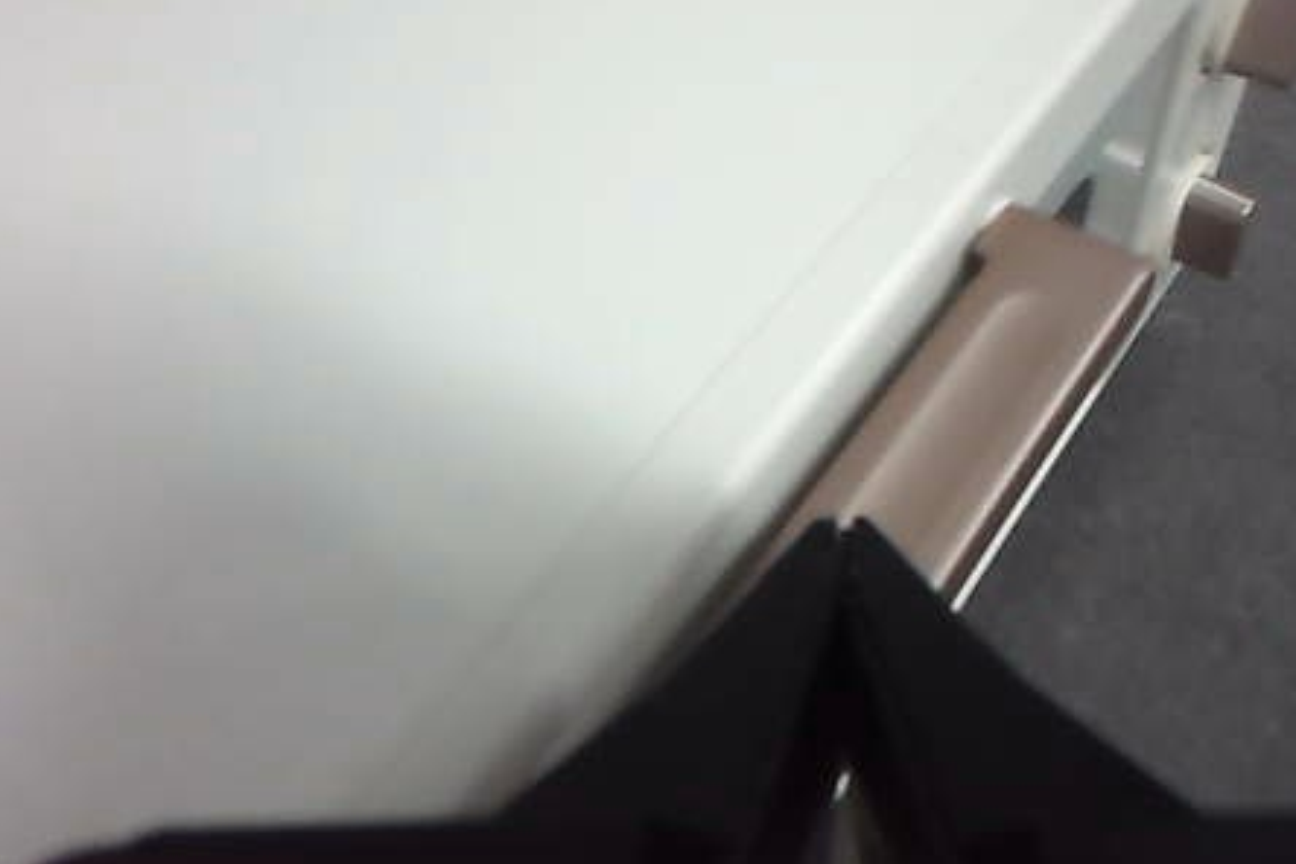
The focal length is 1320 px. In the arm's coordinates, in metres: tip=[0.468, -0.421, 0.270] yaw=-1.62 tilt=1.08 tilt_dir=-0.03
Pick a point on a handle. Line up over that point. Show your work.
Handle: pixel (1008, 386)
Spot straight below the gripper: (858, 735)
Gap right in the picture ≈ 0.022 m
Gap up in the picture ≈ 0.051 m
Picture right, in the arm's axes = (cos(yaw), sin(yaw)) = (cos(-1.62), sin(-1.62)) = (-0.049, -0.999)
Picture up, in the arm's axes = (-sin(yaw), cos(yaw)) = (0.999, -0.049)
Move = gap right × picture right + gap up × picture up = 0.022 × (-0.049, -0.999) + 0.051 × (0.999, -0.049) = (0.050, -0.024) m
Goal = tip + move = (0.468, -0.421) + (0.050, -0.024) = (0.518, -0.445) m
Distance to move = √(0.050² + (-0.024)²) = 0.055 m
Lined up before moving (within 0.02 m)? 0.055 ≥ 0.02, so no
